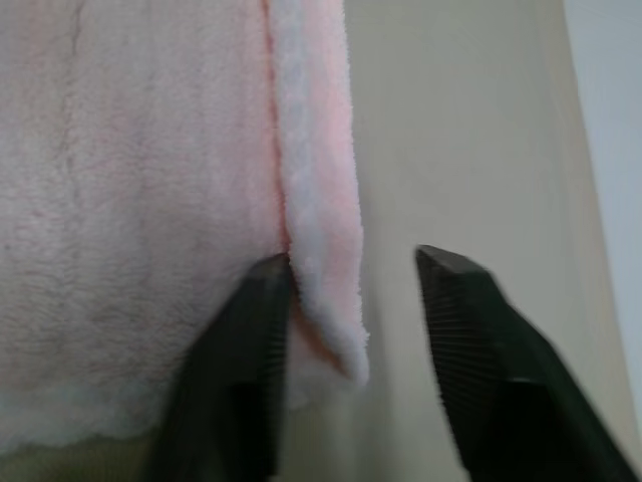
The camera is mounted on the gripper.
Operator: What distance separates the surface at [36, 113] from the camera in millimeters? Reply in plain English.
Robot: From the viewpoint of this photo, the surface at [36, 113] is 74 mm away.
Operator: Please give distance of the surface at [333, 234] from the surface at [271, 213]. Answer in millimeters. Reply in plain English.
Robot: The direct distance between the surface at [333, 234] and the surface at [271, 213] works out to 15 mm.
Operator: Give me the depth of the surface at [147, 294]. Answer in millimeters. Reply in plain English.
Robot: Along the camera's viewing axis, the surface at [147, 294] is 78 mm out.
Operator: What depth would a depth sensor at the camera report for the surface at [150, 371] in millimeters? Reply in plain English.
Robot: The surface at [150, 371] appears at a camera distance of 75 mm.
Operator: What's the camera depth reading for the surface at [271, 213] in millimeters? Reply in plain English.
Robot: The distance between the lens and the surface at [271, 213] is 91 mm.
